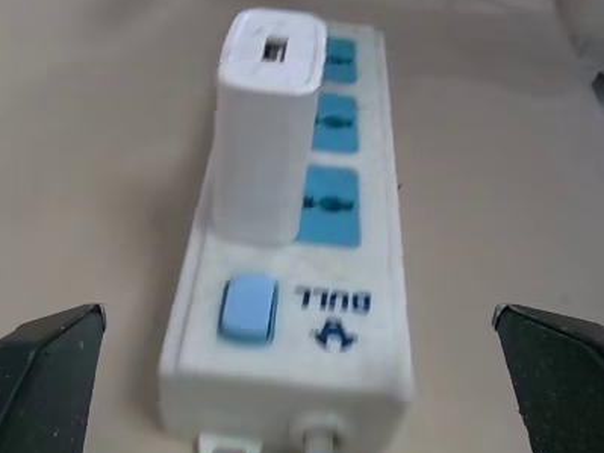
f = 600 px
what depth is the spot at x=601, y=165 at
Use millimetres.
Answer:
243 mm
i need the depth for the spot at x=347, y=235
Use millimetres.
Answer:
155 mm
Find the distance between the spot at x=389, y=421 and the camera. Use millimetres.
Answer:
131 mm
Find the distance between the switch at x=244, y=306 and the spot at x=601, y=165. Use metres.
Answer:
0.174 m
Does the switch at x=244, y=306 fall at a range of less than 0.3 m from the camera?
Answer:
yep
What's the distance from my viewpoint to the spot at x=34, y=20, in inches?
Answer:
10.5 in
